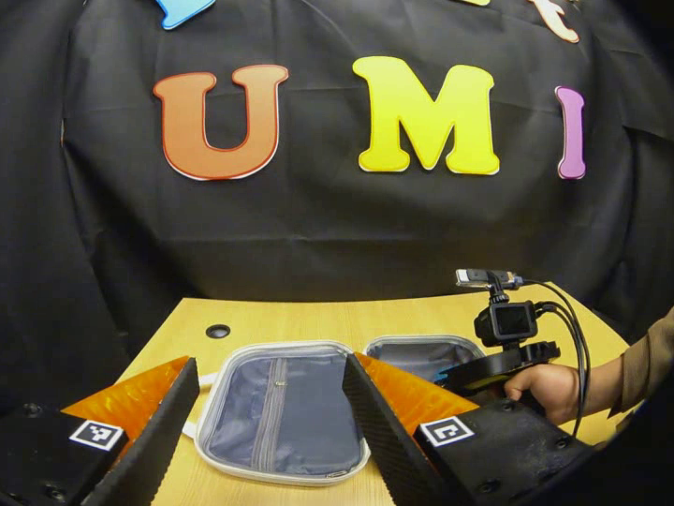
sensor-to-surface at [116, 204] distance - 52.4 cm.
the table at [295, 319]/the surface at [440, 400] closer to camera - The surface at [440, 400].
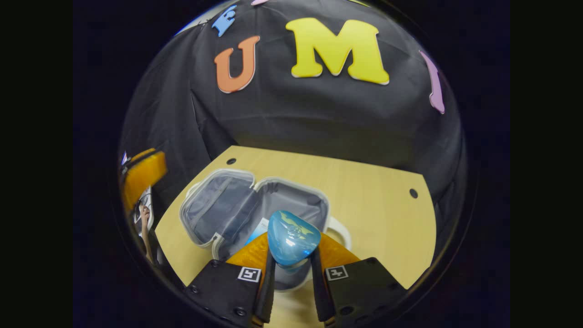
sensor-to-blue bottle at [291, 237] distance - 10.1 cm.
the surface at [333, 250]/the bare wooden desk at [364, 200] closer to camera - The surface at [333, 250].
